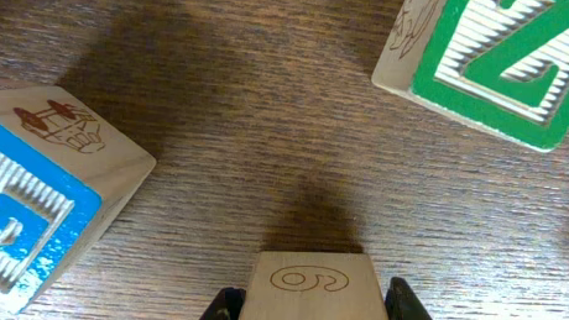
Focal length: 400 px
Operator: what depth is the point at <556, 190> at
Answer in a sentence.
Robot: The point at <556, 190> sits 0.10 meters from the camera.
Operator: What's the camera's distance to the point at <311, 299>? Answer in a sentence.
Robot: From the lens, the point at <311, 299> is about 0.08 meters away.
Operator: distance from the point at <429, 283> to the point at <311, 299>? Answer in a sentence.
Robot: The direct distance between the point at <429, 283> and the point at <311, 299> works out to 0.04 meters.
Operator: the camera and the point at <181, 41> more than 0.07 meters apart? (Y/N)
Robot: Y
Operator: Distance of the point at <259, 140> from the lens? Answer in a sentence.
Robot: Looking through the camera, the point at <259, 140> is about 0.10 meters away.
